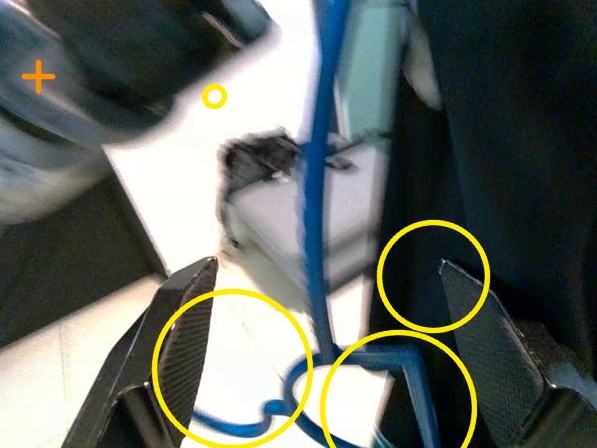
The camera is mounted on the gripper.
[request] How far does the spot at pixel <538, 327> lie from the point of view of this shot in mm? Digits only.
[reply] 75
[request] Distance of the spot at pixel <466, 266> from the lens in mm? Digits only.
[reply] 92
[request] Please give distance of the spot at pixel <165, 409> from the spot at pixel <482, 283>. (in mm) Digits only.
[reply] 72
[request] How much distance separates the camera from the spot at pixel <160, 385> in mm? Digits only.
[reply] 68
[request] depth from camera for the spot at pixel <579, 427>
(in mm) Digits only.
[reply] 70
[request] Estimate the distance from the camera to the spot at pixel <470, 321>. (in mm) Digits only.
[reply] 89
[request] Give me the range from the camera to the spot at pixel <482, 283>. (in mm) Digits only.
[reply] 87
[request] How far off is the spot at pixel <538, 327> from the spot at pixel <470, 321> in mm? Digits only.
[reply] 16
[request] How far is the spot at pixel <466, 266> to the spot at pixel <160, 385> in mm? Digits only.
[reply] 73
